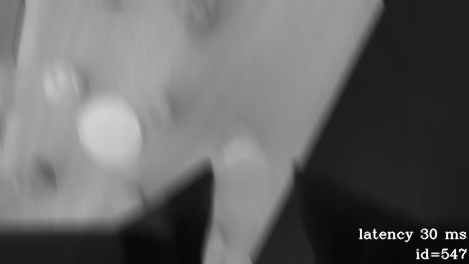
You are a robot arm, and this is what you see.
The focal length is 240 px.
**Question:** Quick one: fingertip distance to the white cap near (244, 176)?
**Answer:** 0.015 m

